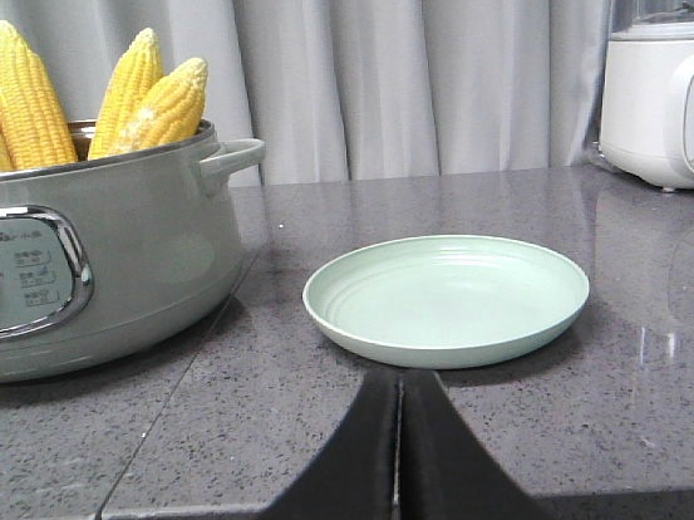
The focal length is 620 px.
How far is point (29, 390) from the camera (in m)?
0.39
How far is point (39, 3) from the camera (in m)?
0.80
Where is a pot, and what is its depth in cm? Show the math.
Position in the image: (121, 249)
Endpoints: (105, 158), (153, 343)
Apparent size = √((153 - 105)² + (343 - 158)²) = 191 px
True size ≈ 11.9 cm
Distance = focal length · true size / apparent size = 620 · 11.9 / 191 = 38.6 cm
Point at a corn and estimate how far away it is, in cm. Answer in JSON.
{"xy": [32, 116], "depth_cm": 48.1}
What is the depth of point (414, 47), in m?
0.81
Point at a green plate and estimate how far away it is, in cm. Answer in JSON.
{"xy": [424, 302], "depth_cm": 45.2}
